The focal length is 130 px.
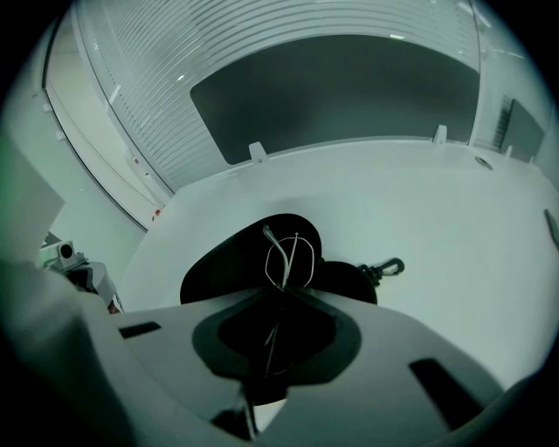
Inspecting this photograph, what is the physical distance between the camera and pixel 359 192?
169 millimetres

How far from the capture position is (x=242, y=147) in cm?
30.6

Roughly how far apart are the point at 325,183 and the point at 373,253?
0.129 metres

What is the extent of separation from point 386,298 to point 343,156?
0.820 feet

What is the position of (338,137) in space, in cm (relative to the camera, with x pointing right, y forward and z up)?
(13.5, 25.5, 19.4)

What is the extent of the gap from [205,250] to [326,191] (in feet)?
0.673

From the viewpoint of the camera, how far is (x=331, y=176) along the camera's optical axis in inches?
8.14

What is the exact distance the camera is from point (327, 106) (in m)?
0.207

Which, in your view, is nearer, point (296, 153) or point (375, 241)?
point (375, 241)

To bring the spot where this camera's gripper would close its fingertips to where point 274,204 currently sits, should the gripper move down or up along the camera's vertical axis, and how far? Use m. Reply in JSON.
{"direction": "up", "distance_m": 0.081}

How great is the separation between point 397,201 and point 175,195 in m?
0.619

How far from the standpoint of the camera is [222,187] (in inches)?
11.90

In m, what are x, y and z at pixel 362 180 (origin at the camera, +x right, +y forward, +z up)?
(0.129, 0.182, 0.067)

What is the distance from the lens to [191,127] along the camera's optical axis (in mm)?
281

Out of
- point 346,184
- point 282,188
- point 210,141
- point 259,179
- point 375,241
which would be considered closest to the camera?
point 375,241

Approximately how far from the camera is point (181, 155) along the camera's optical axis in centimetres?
35.0

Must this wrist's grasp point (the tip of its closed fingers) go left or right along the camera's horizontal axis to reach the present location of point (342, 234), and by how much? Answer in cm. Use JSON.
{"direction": "right", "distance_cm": 7.9}

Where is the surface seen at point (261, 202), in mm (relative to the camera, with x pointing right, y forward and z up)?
(-30, 219, 35)

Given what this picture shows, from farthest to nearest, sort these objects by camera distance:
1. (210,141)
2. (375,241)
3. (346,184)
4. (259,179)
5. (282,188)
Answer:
1. (210,141)
2. (259,179)
3. (282,188)
4. (346,184)
5. (375,241)

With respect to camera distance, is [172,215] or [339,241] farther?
[172,215]

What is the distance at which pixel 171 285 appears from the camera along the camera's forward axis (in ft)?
0.532

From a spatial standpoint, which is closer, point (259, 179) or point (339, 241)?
point (339, 241)

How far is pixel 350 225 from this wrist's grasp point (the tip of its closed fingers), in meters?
0.110

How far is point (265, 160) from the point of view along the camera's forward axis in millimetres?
317

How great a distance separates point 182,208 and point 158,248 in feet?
0.416

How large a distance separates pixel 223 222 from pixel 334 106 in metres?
0.314

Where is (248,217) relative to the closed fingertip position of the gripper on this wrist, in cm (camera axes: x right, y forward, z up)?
(-4.1, 9.7, 6.1)
